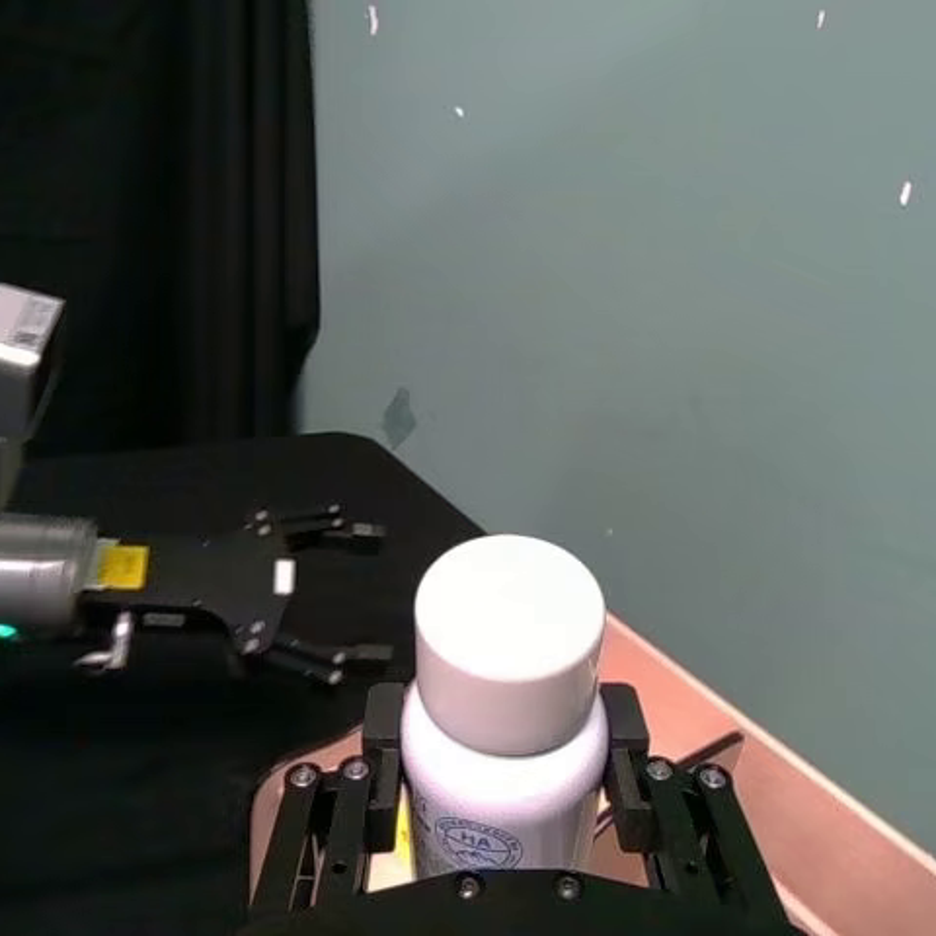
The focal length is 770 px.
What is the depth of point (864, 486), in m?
0.45
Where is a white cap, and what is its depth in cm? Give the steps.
Location: (507, 605)
Opposite edges: (510, 537), (510, 753)
Span in pixels = 753 - 537 = 216 px
Physical span ≈ 3.8 cm
Distance = focal length · physical span / span in pixels = 770 · 3.8 / 216 = 13.5 cm
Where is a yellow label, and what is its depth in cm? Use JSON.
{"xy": [123, 564], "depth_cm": 37.0}
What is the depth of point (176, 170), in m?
0.93
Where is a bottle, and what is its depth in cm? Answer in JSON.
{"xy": [504, 716], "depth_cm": 12.7}
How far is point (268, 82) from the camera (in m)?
0.90
